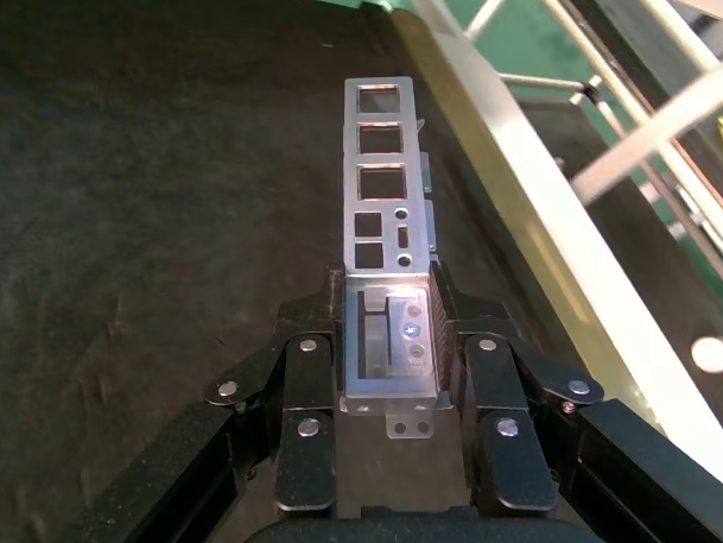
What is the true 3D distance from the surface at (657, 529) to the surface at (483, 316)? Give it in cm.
That's roughly 6.3 cm.
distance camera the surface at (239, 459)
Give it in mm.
The camera is 105 mm from the surface at (239, 459).
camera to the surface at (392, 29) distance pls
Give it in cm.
Maybe 44.0 cm.
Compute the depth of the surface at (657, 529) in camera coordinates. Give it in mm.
The depth is 85 mm.
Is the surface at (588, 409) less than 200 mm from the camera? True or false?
True
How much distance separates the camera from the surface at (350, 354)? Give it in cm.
It's roughly 15.7 cm from the lens.
